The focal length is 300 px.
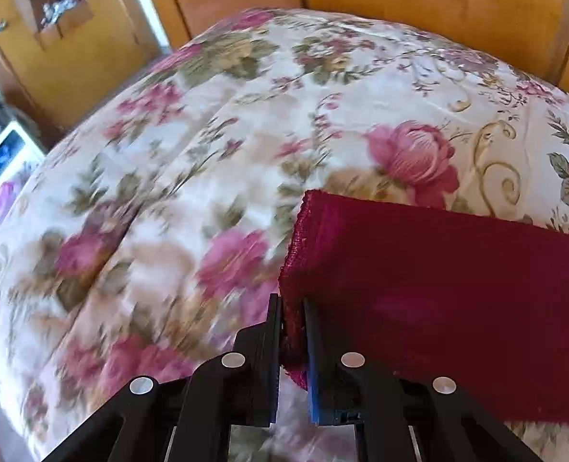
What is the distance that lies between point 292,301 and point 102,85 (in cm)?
193.8

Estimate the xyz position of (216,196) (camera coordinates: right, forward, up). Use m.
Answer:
(-0.039, 0.166, 0.020)

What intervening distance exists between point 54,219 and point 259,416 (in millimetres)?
200

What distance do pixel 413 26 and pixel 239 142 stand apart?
0.981ft

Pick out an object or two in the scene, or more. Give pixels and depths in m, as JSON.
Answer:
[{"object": "bedspread", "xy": [196, 160], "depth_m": 0.181}]

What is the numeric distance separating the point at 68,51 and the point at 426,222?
190.4 cm

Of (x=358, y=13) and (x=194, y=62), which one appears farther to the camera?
(x=358, y=13)

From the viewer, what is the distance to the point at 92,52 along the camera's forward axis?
47.81 inches

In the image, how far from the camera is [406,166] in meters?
0.155

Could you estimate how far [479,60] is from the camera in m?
0.209

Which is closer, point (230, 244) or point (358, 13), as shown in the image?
point (230, 244)

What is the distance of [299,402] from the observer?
10.1 cm

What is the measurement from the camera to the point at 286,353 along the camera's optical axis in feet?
0.314

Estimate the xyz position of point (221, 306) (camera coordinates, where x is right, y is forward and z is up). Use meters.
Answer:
(-0.030, 0.136, -0.036)

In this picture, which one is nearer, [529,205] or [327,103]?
[529,205]

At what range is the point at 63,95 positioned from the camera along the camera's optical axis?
49.08 inches

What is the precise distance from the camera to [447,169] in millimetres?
149

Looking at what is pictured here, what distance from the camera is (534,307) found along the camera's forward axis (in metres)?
0.090
